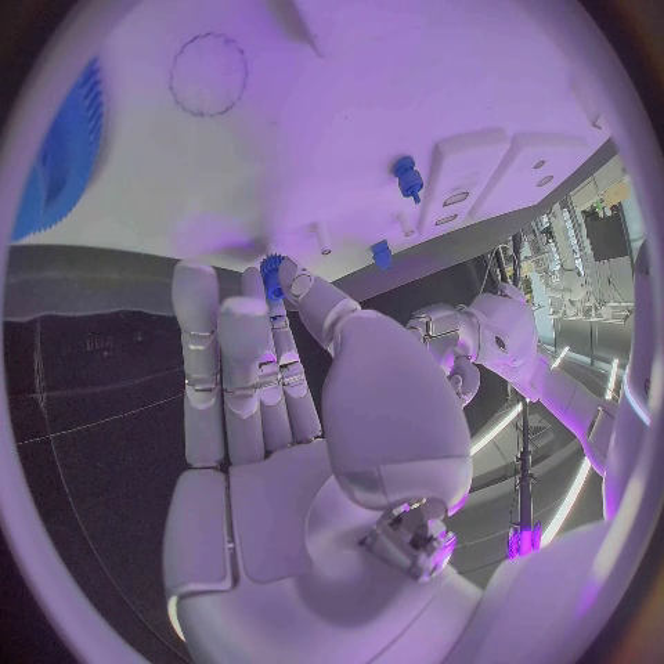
what depth is the point at [410, 201] at
Use a full sentence. The point at [410, 201] has a depth from the camera of 5.0 in.
what depth is the point at [176, 251] at
Use a full sentence. The point at [176, 251] has a depth from the camera of 3.5 in.
what depth is the point at [255, 192] at
Use a full sentence. The point at [255, 192] has a depth from the camera of 3.1 in.
what depth is the point at [302, 152] at
Use a full sentence. The point at [302, 152] has a depth from the camera of 2.6 in.
what depth is the point at [419, 192] at
Use a full sentence. The point at [419, 192] has a depth from the camera of 4.7 in.
what depth is the point at [163, 246] at
Use a full sentence. The point at [163, 246] has a depth from the camera of 3.1 in.
Roughly how far is the point at [176, 251] from the point at [186, 201] in the actual scene? Use a full sentence. As the crow flies, the point at [176, 251] to the point at [186, 201] is 1.5 in.
